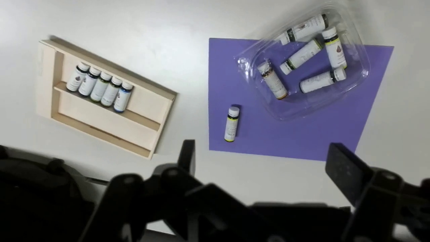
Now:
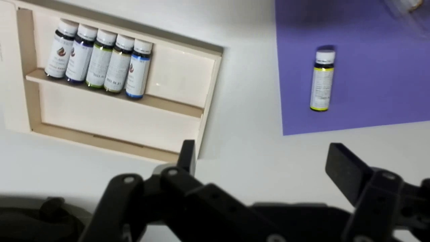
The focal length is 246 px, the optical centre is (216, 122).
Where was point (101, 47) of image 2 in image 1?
[102, 80]
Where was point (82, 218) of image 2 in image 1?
[74, 175]
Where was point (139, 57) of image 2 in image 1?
[124, 90]
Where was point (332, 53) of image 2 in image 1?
[237, 111]
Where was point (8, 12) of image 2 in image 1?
[50, 52]
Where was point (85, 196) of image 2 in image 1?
[77, 161]
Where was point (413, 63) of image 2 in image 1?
[287, 124]
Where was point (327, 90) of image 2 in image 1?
[232, 131]
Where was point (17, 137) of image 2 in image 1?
[40, 117]
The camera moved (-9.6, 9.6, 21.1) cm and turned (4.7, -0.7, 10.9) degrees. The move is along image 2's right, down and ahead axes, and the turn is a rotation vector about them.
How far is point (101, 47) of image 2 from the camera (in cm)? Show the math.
Match in image 1: (102, 80)
Lens distortion: small
Corrected for the turn = (102, 80) rotated by (-4.7, 0.7, -10.9) degrees = (102, 122)
Shift in y = 122 - 47 = 75 px
Pixels from centre = 122 - 122 = 0 px
Depth = (focal length × move down - pixels from centre × move ahead) / shift = (246 × 9.6 - 0 × 21.1) / 75 = (2361.6 - 0) / 75 = 2361.6 / 75 = 31.5 cm
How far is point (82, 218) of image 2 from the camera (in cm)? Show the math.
Match in image 1: (74, 175)
Lens distortion: small
Corrected for the turn = (74, 175) rotated by (-4.7, 0.7, -10.9) degrees = (89, 222)
Shift in x = 89 - 82 = 7 px, too small to triangulate
Estimated depth ≈ 47.6 cm
